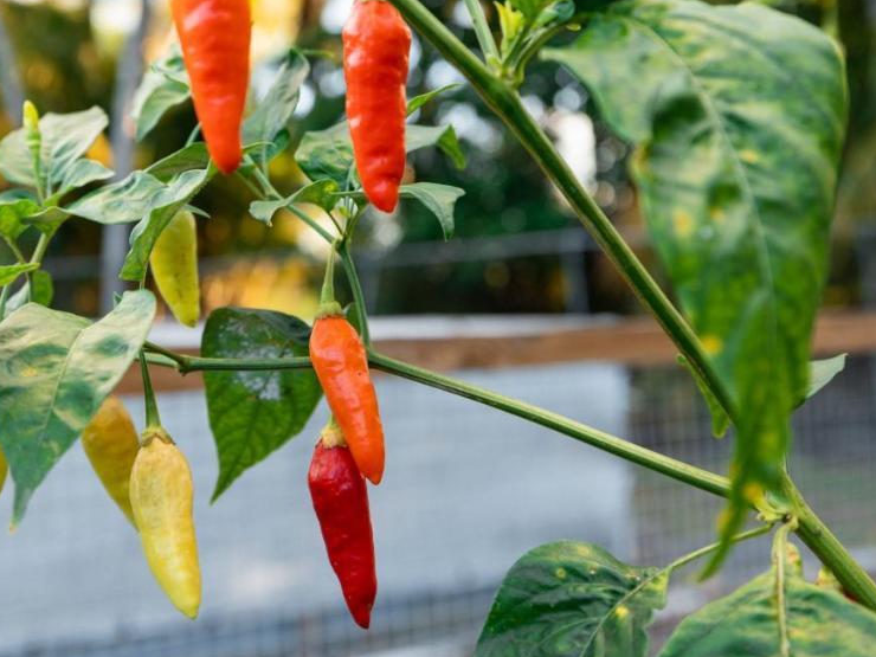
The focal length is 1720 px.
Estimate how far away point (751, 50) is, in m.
0.303
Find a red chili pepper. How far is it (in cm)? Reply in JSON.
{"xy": [213, 38], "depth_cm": 34.3}
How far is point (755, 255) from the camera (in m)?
0.279
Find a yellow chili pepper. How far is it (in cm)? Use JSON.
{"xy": [167, 519], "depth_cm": 36.9}
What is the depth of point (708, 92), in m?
0.303
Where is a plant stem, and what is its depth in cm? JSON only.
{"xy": [547, 165], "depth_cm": 33.6}
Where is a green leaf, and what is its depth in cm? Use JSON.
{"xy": [729, 187], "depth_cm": 28.7}
